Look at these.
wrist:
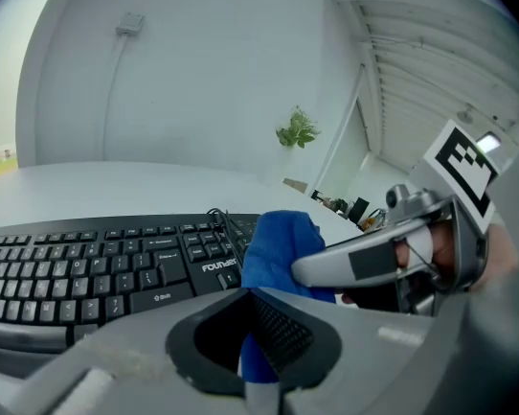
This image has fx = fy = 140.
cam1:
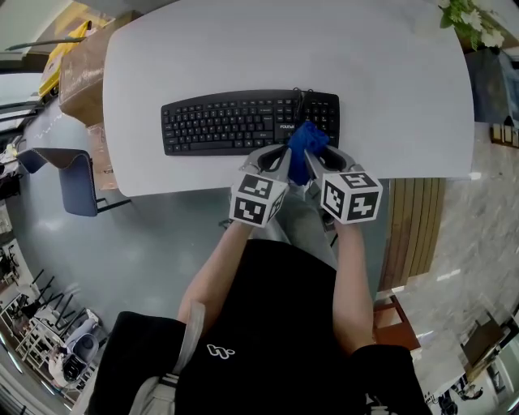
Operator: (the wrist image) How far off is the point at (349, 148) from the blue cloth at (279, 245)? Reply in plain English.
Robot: 329.5 centimeters
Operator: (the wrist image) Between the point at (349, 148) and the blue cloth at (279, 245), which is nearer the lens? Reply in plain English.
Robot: It's the blue cloth at (279, 245).
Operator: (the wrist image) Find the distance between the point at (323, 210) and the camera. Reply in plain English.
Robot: About 56.5 centimeters.
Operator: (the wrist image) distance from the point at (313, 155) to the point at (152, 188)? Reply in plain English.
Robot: My estimate is 151.4 centimeters.
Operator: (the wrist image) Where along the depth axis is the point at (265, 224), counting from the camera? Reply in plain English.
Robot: 11.1 centimeters, roughly.
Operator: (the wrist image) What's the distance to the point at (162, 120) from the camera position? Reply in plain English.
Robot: I'd say 45.3 centimeters.
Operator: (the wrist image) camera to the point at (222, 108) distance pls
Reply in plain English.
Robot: Depth: 59.2 centimeters.
